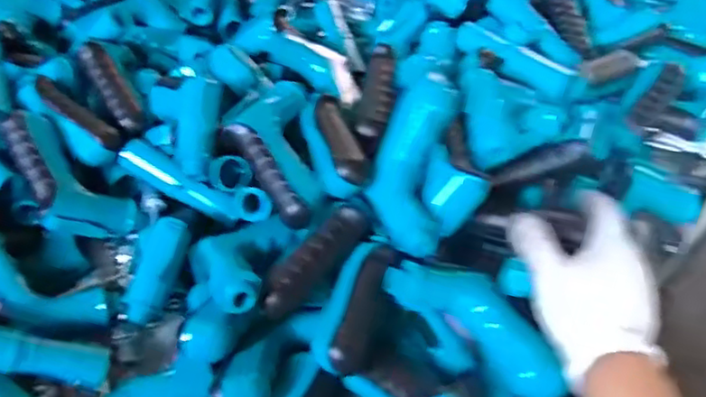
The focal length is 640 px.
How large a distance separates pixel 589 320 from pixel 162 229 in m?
0.324

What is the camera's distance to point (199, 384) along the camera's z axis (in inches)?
18.08

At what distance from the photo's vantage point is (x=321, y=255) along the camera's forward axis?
0.495m

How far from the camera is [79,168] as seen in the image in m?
0.554

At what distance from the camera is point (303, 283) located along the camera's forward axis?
0.490 meters

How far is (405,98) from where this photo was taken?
1.719ft

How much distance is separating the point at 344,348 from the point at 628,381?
18.3 centimetres

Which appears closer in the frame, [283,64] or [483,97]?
[483,97]

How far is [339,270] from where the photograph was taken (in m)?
0.511

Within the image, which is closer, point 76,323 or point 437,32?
point 76,323

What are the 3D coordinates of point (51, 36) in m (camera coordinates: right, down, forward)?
(-0.349, -0.187, 0.722)

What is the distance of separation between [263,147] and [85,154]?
16.8cm

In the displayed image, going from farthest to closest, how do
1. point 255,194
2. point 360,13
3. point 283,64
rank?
point 360,13
point 283,64
point 255,194

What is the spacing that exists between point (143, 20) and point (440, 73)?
0.375 metres

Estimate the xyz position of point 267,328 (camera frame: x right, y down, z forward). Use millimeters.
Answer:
(-66, 100, 483)

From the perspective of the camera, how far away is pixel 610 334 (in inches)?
17.67

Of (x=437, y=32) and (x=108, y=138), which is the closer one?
(x=108, y=138)

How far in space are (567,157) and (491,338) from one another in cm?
17.9

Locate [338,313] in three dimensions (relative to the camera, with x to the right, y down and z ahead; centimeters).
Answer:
(-1.2, 8.5, 47.2)

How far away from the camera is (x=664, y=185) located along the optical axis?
0.635 metres

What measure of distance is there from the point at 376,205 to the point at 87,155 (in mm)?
261

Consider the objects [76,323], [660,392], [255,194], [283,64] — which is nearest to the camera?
[660,392]

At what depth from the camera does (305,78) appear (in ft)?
2.096
